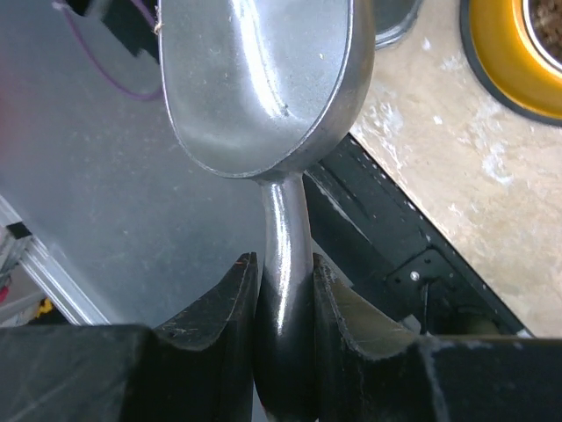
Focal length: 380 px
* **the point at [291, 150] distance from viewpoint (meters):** 0.107
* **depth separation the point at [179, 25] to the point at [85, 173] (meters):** 0.417
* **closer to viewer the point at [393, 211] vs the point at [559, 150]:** point at [559, 150]
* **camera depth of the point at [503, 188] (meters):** 0.362
